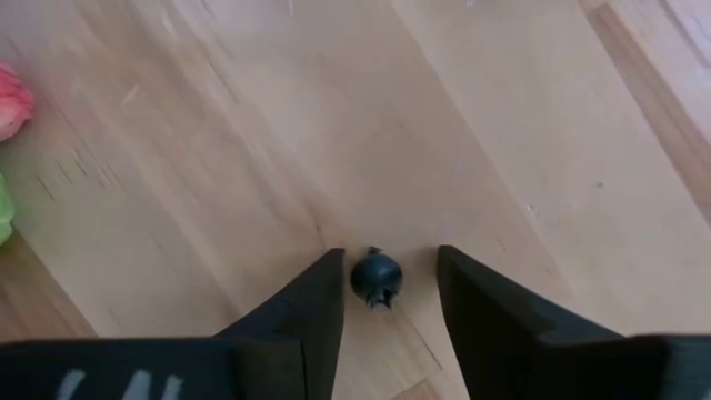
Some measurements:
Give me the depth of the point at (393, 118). 0.100 m.
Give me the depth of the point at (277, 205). 0.104 m.
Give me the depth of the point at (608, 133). 0.100 m.
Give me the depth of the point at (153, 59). 0.100 m.
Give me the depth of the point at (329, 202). 0.104 m.
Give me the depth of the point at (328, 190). 0.103 m.
